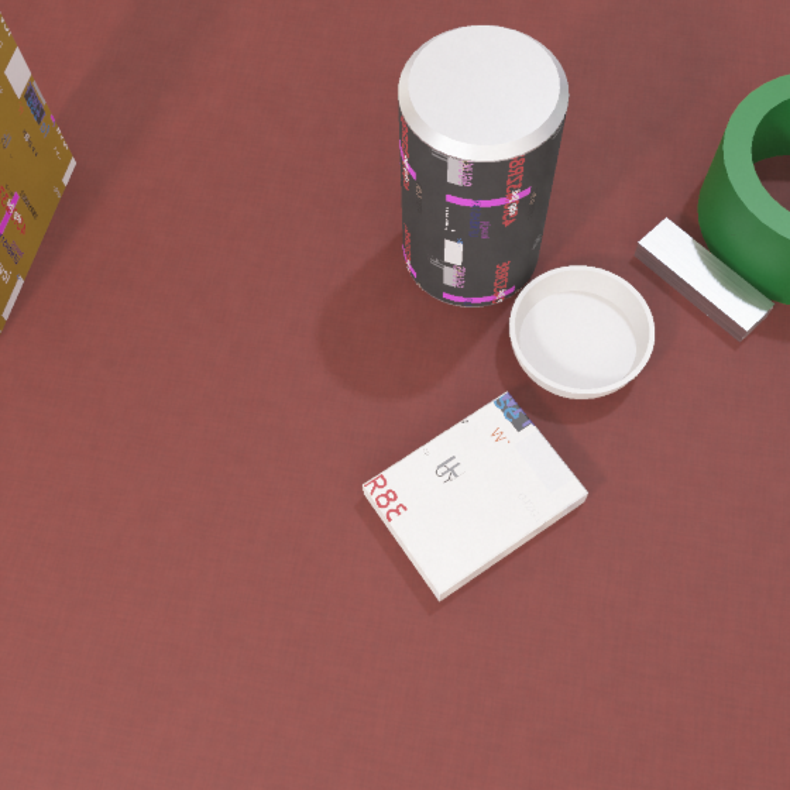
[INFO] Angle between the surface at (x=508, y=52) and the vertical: 90 degrees
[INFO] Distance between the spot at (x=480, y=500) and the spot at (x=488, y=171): 13.9 centimetres
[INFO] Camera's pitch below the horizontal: 66 degrees
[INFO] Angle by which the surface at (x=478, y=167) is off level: 88 degrees
